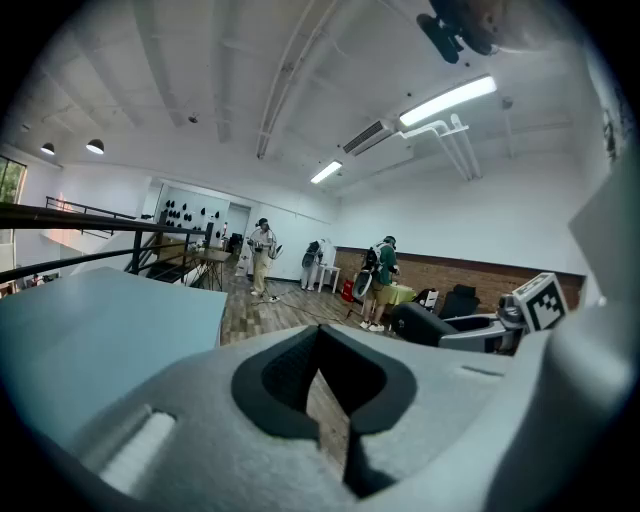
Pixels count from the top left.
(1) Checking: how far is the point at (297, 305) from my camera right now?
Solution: 2.757 metres
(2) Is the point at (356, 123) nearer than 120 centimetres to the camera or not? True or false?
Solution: False
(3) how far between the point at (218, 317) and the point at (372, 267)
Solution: 2.041 metres
